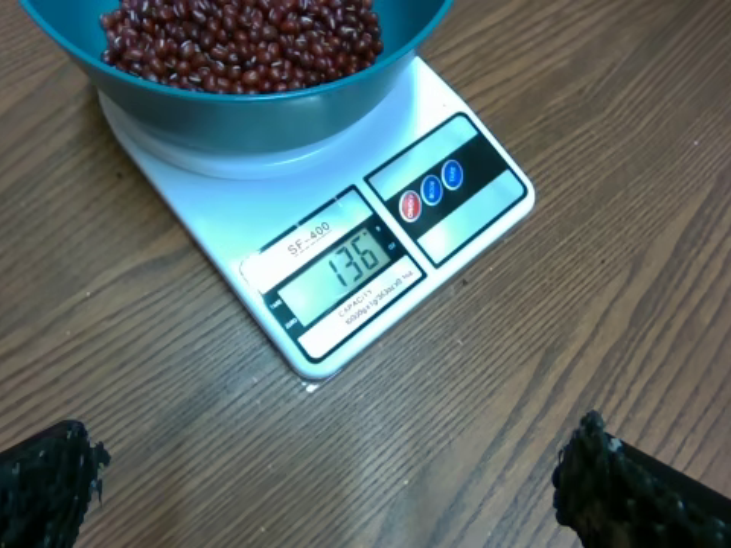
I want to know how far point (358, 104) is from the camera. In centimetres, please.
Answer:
18.3
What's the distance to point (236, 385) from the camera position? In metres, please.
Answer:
0.218
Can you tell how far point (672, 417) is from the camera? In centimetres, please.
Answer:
24.3
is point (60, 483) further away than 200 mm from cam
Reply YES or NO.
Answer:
NO.
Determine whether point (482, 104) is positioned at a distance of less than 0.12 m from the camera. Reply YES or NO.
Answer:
NO.
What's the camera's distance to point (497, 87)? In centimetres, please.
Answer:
29.4
